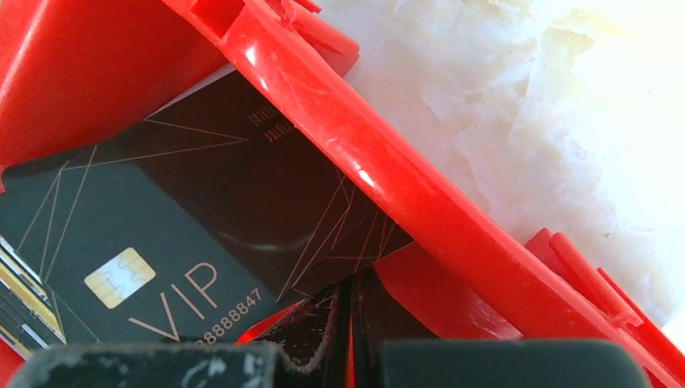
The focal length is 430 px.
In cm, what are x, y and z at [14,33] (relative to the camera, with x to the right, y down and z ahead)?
(-6.2, -3.0, 8.4)

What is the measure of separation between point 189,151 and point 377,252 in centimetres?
5.6

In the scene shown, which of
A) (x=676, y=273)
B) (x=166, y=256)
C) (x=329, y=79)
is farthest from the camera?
(x=676, y=273)

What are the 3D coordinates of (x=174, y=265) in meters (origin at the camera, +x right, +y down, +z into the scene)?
(-0.040, 0.017, 0.103)

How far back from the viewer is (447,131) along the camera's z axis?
0.137 metres

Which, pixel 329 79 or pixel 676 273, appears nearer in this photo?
pixel 329 79

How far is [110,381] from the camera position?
32 mm

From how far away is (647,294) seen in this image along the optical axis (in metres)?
0.130

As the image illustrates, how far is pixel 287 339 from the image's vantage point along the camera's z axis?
0.078 metres

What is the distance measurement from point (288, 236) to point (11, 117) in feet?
0.211

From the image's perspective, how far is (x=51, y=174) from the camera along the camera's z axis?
105mm

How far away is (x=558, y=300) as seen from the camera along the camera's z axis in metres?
0.068

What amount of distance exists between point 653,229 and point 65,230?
0.164 meters

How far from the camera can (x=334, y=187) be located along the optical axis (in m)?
0.114

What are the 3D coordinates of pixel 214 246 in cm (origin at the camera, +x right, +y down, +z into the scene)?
(-3.1, 1.3, 10.7)

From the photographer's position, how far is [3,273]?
11.3 cm

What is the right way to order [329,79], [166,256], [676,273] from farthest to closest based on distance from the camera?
[676,273] → [166,256] → [329,79]

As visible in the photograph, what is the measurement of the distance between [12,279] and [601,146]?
0.552ft

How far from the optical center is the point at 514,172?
13.4cm

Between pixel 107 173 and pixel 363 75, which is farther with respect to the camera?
pixel 363 75

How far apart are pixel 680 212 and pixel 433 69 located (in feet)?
0.287

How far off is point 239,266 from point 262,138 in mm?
36

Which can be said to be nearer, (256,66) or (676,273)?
(256,66)
